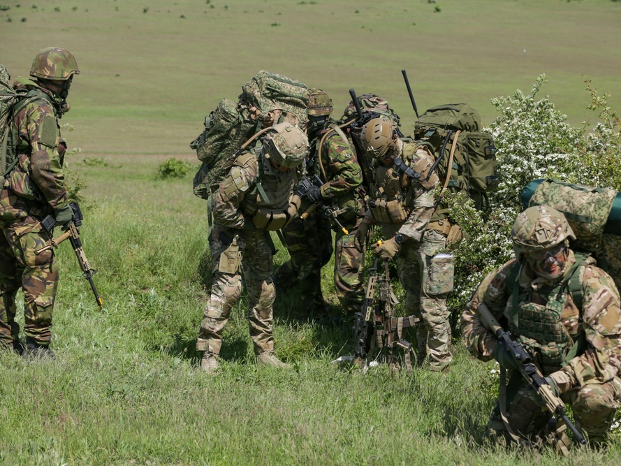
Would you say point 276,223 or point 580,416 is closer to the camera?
point 580,416

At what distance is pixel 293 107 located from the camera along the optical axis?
16438 millimetres

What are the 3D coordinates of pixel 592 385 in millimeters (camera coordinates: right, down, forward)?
(1744, 943, 9736)

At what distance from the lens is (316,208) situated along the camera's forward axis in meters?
18.1

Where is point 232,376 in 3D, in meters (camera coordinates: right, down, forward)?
(-0.70, 1.29, 14.14)

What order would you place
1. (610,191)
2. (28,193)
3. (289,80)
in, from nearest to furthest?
(610,191) → (28,193) → (289,80)

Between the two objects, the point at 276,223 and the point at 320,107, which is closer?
the point at 276,223

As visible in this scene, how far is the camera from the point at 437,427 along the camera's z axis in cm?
1174

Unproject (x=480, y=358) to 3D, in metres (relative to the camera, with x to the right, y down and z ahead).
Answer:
(1.15, 0.85, 10.65)

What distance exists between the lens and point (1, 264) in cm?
1447

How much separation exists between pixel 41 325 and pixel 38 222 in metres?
0.94

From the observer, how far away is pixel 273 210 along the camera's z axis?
14.3 m

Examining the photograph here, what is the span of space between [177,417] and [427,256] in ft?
13.8

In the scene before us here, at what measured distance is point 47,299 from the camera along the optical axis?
13.9m

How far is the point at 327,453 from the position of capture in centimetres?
1048

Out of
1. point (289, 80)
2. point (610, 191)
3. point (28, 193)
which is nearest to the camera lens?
point (610, 191)

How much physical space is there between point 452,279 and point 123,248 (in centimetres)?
704

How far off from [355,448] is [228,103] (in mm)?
6584

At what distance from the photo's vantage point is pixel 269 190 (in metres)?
14.2

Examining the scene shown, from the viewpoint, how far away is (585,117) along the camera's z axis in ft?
237

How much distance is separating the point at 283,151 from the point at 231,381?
207cm

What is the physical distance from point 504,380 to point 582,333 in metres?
0.69

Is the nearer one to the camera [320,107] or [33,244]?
[33,244]
